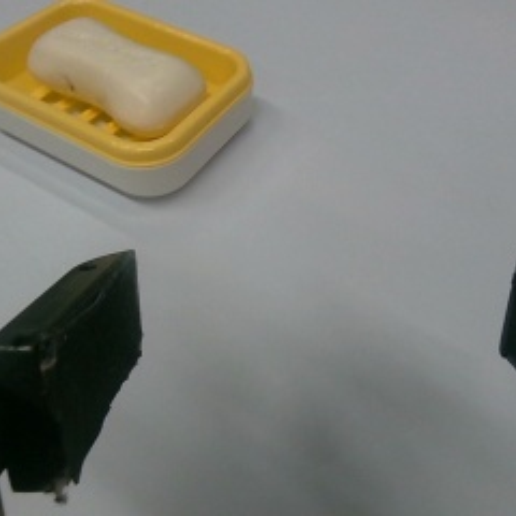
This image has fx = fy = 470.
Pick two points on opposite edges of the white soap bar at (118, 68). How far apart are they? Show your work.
Real span ≈ 3.8 cm
Endpoints: (99, 107), (132, 41)
Span in pixels = sqrt((132 - 99)^2 + (107 - 41)^2) = 74 px
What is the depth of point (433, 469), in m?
0.165
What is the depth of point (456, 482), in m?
0.163
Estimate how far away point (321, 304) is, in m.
0.201
